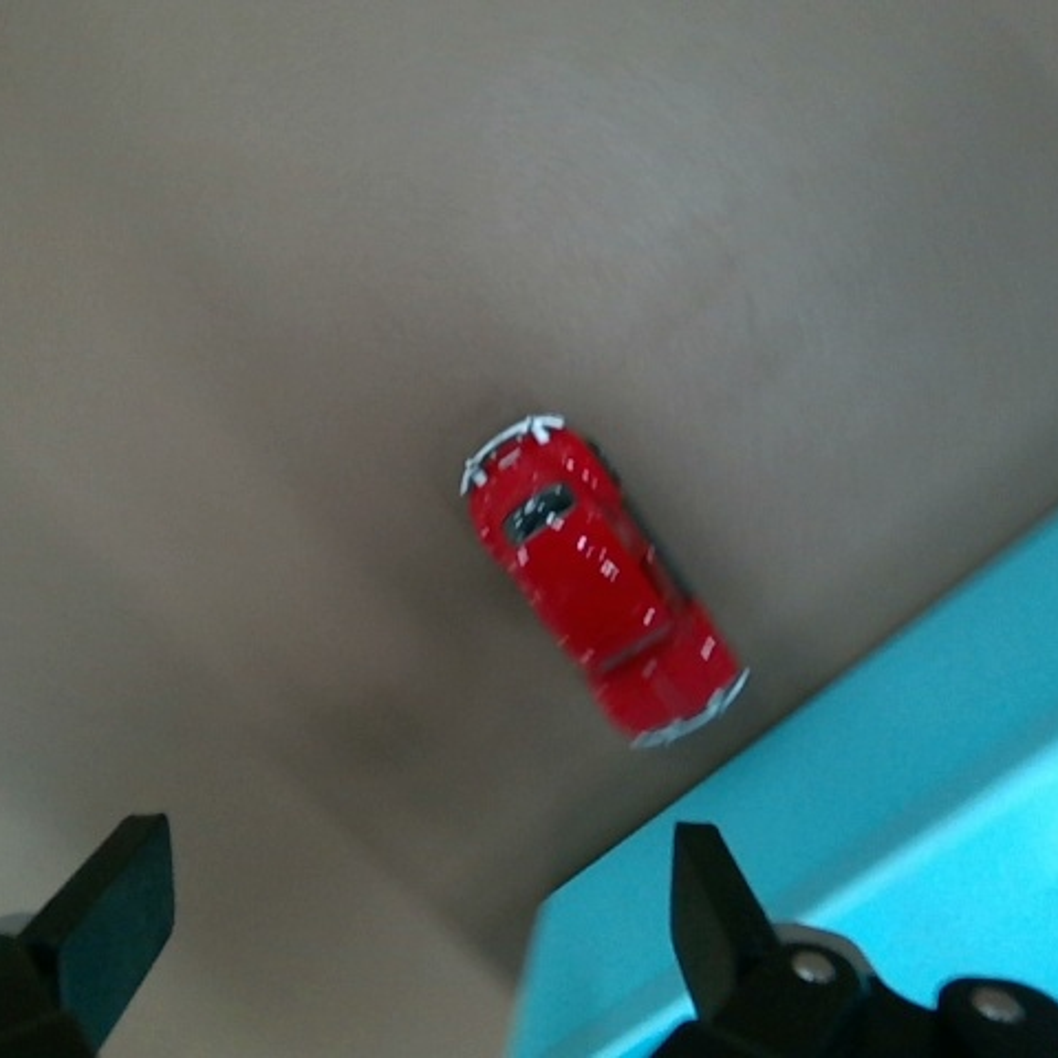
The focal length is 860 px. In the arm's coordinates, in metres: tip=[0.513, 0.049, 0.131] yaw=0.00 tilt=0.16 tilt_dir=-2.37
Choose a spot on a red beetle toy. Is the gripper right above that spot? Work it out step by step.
Red beetle toy: pixel (541, 490)
Spot straight below the gripper: (495, 618)
Gap right in the image ≈ 0.017 m
Gap up in the image ≈ 0.049 m
Image right, in the arm's axes = (cos(yaw), sin(yaw)) = (cos(0.00), sin(0.00)) = (1.000, 0.000)
Image up, in the arm's axes = (-sin(yaw), cos(yaw)) = (0.000, 1.000)
Move = gap right × image right + gap up × image up = 0.017 × (1.000, 0.000) + 0.049 × (0.000, 1.000) = (0.017, 0.049) m
Goal = tip + move = (0.513, 0.049) + (0.017, 0.049) = (0.530, 0.098) m
Length of the move = √(0.017² + 0.049²) = 0.052 m
Lined up (within 0.02 m)? 0.052 ≥ 0.02, so no
